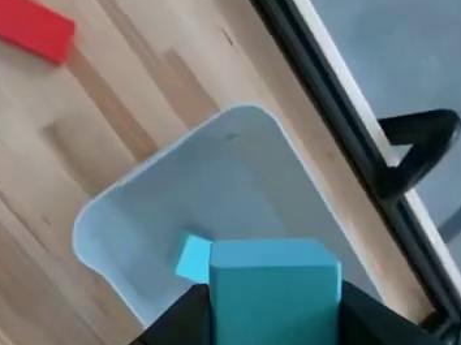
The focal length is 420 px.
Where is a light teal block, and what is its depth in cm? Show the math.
Location: (274, 275)
Edges: (214, 316), (337, 316)
Size in pixels = 337 - 214 = 123 px
Physical size: about 2.7 cm
Depth = focal length * physical size / size in pixels = 420 * 2.7 / 123 = 9.2 cm
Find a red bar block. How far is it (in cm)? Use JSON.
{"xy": [4, 13], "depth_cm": 26.1}
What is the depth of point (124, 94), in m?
0.30
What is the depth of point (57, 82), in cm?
28.8
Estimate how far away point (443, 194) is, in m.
1.47
